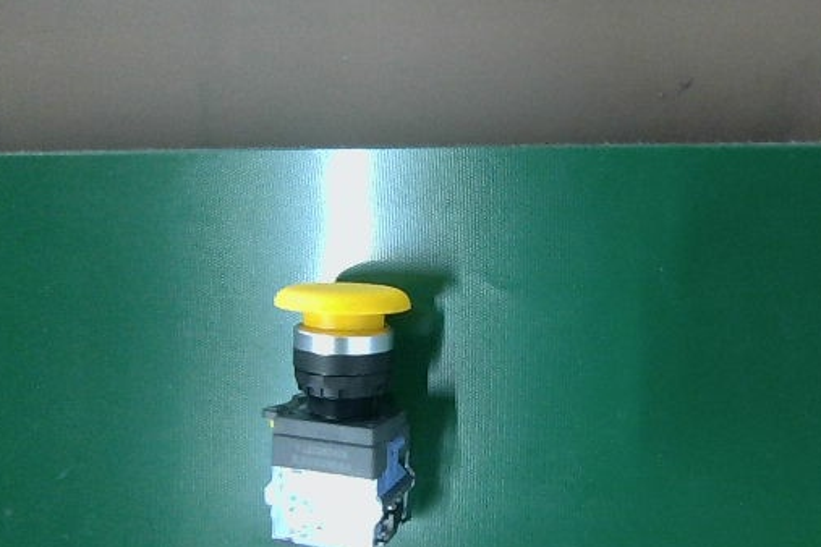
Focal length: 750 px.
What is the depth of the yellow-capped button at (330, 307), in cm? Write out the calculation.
Physical size ≈ 3.7 cm
Endpoints: (275, 304), (403, 311)
Apparent size = √((403 − 275)² + (311 − 304)²) = 128 px
Distance = focal length × physical size ÷ apparent size = 750 × 3.7 ÷ 128 = 21.7 cm
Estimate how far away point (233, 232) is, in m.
0.245
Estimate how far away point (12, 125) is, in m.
0.341
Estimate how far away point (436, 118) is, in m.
0.299
